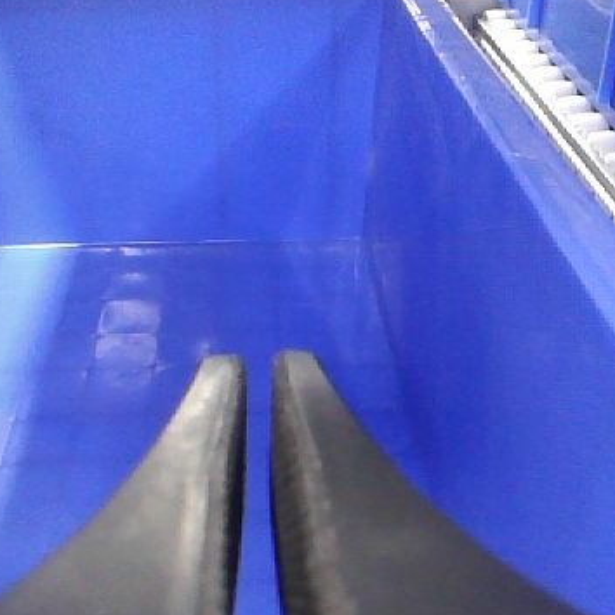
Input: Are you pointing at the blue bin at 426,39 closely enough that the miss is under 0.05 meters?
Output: No
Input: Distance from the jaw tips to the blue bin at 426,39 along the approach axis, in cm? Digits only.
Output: 27.9
